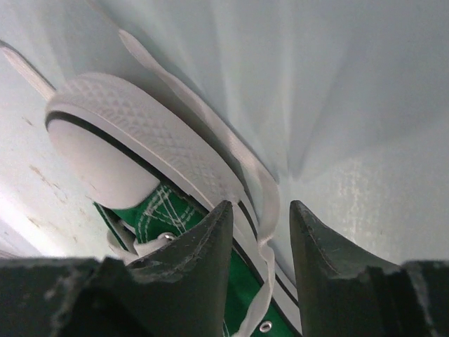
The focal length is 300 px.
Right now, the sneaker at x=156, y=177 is 50 mm from the gripper tips.
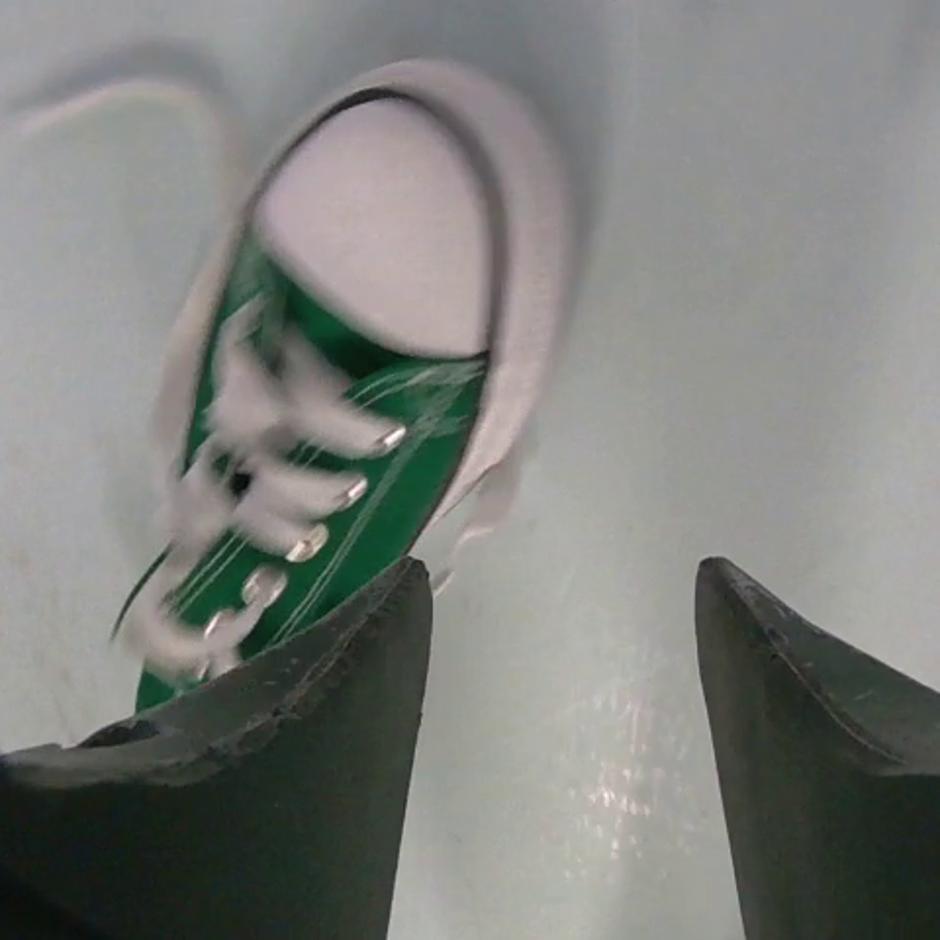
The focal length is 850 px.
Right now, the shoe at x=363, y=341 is 86 mm from the gripper tips.
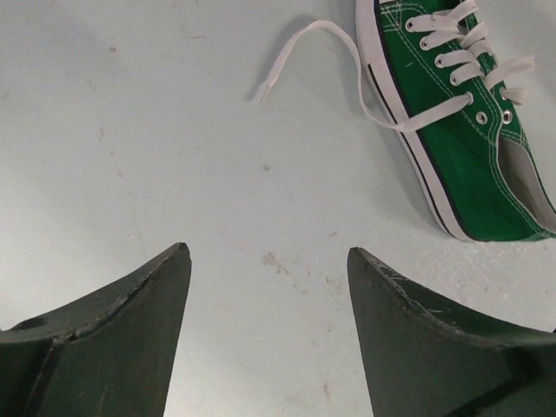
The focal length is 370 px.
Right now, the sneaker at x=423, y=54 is 216 mm from the gripper tips.
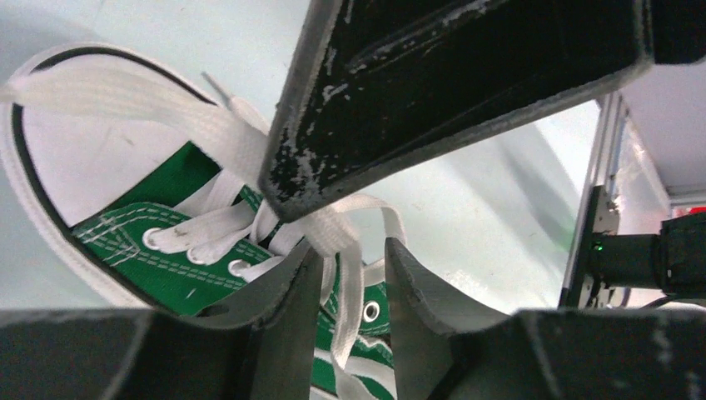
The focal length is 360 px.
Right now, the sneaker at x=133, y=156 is 90 mm from the gripper tips.
